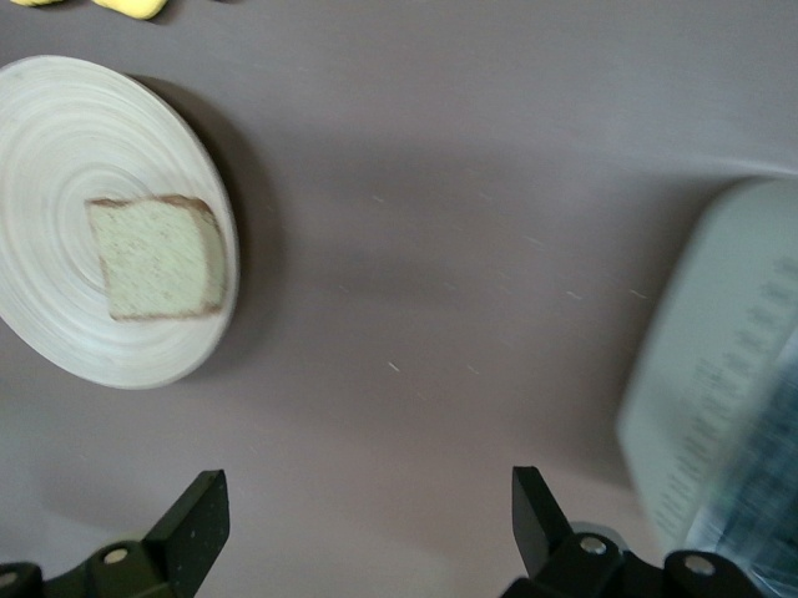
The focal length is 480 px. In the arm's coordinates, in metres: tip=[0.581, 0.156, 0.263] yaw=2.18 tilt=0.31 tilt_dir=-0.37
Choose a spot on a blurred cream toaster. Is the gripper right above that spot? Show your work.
Blurred cream toaster: at (722, 399)
Spot straight below the gripper: (465, 284)
Error right in the picture ≈ 0.150 m
Error up in the picture ≈ -0.017 m
Picture right, in the arm's axes = (cos(yaw), sin(yaw)) = (cos(2.18), sin(2.18)) = (-0.572, 0.820)
Picture up, in the arm's axes = (-sin(yaw), cos(yaw)) = (-0.820, -0.572)
Move = error right × picture right + error up × picture up = 0.150 × (-0.572, 0.820) + (-0.017) × (-0.820, -0.572) = (-0.072, 0.133) m
Target = tip + move = (0.581, 0.156) + (-0.072, 0.133) = (0.509, 0.289) m
Distance to move = √((-0.072)² + 0.133²) = 0.151 m
Lined up (within 0.02 m)? 0.151 ≥ 0.02, so no
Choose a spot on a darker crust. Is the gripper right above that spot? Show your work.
Darker crust: at (190, 202)
Spot straight below the gripper: (465, 284)
Error right in the picture ≈ -0.232 m
Error up in the picture ≈ 0.071 m
Picture right, in the arm's axes = (cos(yaw), sin(yaw)) = (cos(2.18), sin(2.18)) = (-0.572, 0.820)
Picture up, in the arm's axes = (-sin(yaw), cos(yaw)) = (-0.820, -0.572)
Move = error right × picture right + error up × picture up = -0.232 × (-0.572, 0.820) + 0.071 × (-0.820, -0.572) = (0.074, -0.231) m
Target = tip + move = (0.581, 0.156) + (0.074, -0.231) = (0.655, -0.075) m
Distance to move = √(0.074² + (-0.231)²) = 0.243 m
Lined up (within 0.02 m)? 0.243 ≥ 0.02, so no
